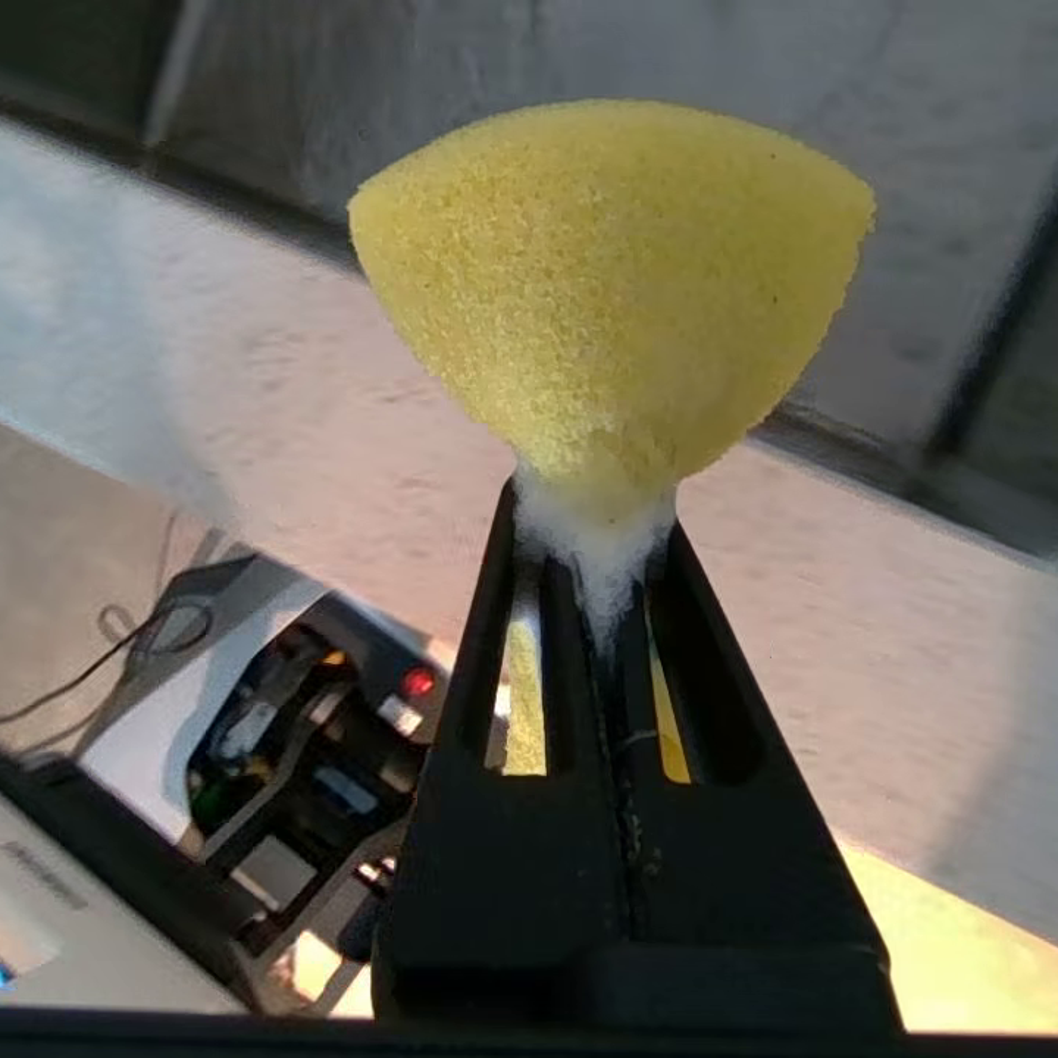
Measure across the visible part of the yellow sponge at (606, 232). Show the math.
Real size ≈ 4.3 cm
Edges: (501, 116), (768, 411)
Size in pixels = √((768 − 501)² + (411 − 116)²) = 398 px
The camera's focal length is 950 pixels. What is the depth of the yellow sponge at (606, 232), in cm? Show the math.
Depth = focal length × real size / size in pixels = 950 × 4.3 / 398 = 10.3 cm
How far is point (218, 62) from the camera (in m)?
0.553
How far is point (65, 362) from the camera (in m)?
0.342
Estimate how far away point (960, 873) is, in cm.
28.8
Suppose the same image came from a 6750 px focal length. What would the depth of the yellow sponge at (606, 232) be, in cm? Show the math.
Depth = focal length × real size / size in pixels = 6750 × 4.3 / 398 = 72.9 cm
